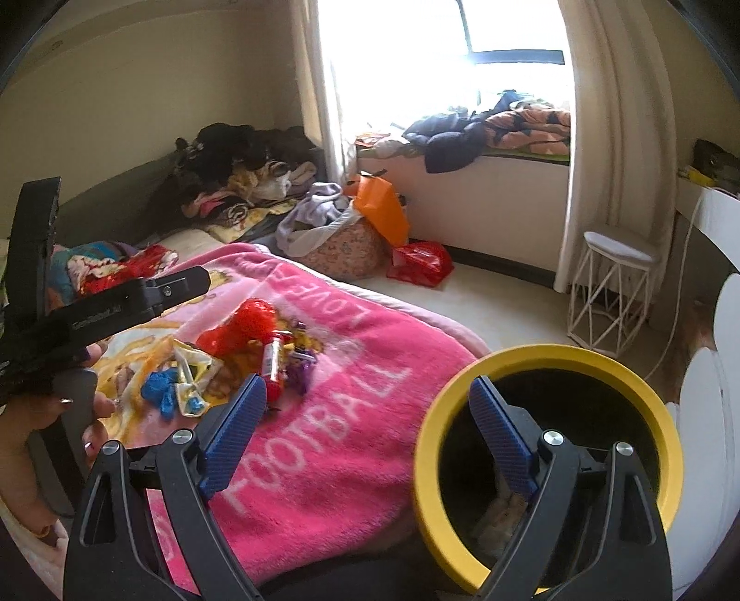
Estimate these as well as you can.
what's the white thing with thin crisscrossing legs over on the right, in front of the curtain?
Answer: a small stool
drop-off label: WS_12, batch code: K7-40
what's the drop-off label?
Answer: WS_12
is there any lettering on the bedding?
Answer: yes, there are words in pale letters on it, including football.
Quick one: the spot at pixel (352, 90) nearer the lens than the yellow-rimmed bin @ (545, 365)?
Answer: no
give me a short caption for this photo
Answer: a gripper reaches over a bed scattered with small crumpled items in a cluttered, sunlit bedroom.
